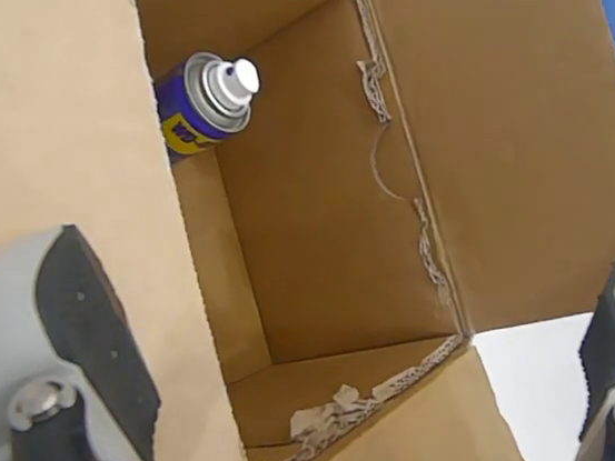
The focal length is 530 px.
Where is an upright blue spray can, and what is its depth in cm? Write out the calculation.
Pixel: (204, 104)
Endpoints: (189, 58), (225, 139)
Size in the image = √((225 − 189)² + (139 − 58)²) = 89 px
Physical size ≈ 4.5 cm
Distance = focal length × physical size / size in the image = 530 × 4.5 / 89 = 26.8 cm
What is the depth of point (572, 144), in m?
0.285
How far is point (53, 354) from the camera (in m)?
0.083
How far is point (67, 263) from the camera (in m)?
0.099
